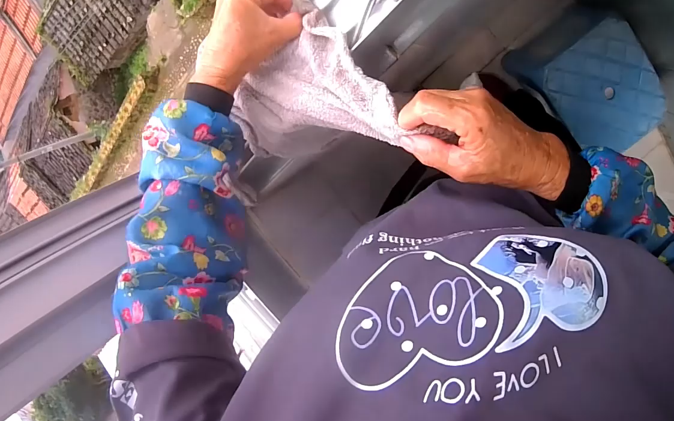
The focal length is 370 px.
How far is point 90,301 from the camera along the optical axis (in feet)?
0.936

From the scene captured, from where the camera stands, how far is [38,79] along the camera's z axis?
5.367 meters

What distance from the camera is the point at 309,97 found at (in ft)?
1.098

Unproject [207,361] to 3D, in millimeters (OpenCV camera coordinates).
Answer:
(-87, 107, 230)

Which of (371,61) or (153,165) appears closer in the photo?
(153,165)

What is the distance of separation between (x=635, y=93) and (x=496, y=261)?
26.70 inches

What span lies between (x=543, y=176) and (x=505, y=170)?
3.6 centimetres

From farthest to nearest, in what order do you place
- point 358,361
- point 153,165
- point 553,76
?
1. point 553,76
2. point 153,165
3. point 358,361

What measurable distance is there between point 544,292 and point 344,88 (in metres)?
0.236

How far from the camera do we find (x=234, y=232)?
35.8 centimetres

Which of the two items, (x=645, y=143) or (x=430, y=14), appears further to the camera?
(x=645, y=143)

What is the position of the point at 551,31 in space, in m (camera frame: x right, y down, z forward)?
(0.677, -0.526, 0.907)

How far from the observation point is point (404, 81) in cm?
101.1

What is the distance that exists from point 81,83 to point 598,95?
8.330 metres

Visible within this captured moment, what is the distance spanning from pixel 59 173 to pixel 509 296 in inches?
334.86

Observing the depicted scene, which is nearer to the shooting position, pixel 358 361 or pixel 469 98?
pixel 358 361

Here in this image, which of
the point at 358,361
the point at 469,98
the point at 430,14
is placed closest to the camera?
the point at 358,361

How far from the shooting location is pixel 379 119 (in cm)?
30.9

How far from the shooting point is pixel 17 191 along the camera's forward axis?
5.876 meters

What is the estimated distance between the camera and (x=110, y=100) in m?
6.827

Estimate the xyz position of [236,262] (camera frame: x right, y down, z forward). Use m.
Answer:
(-0.090, 0.048, 0.324)

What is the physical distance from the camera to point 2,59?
4887 mm

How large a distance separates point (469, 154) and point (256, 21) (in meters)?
0.222
